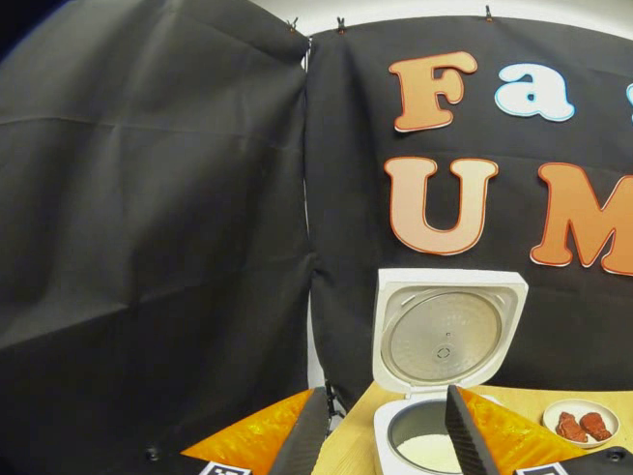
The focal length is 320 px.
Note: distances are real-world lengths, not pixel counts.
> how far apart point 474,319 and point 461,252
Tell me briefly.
About 422 mm apart.
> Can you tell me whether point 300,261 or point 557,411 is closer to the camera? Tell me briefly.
Point 557,411 is in front.
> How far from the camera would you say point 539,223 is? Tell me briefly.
The depth is 635 mm.
